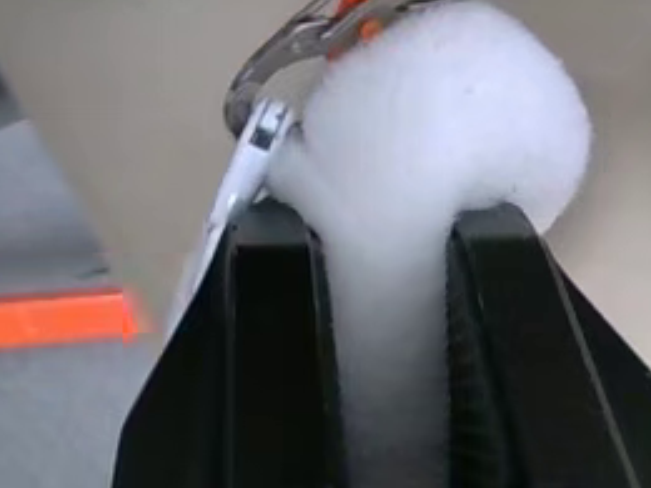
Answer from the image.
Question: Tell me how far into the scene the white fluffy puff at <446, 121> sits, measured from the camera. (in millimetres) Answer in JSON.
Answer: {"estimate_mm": 87}

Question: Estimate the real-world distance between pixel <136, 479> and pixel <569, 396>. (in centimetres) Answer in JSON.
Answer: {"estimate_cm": 3.0}

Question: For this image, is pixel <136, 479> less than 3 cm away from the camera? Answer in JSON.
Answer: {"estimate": false}

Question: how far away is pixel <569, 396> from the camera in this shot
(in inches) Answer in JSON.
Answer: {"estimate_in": 2.8}

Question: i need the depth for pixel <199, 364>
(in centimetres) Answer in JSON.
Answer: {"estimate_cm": 7.2}

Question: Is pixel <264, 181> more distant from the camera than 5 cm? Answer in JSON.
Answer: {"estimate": true}

